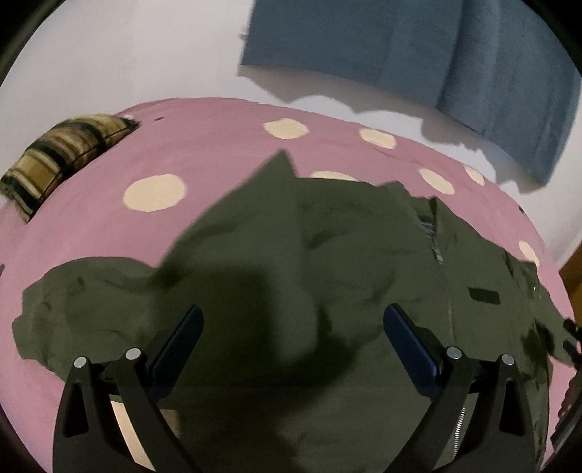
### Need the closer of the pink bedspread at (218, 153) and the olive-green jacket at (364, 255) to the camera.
the olive-green jacket

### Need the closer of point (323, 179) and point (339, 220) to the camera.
point (339, 220)

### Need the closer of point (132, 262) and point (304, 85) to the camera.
point (132, 262)

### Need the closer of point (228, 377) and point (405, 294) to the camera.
point (228, 377)

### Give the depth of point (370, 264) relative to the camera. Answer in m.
roughly 0.243 metres

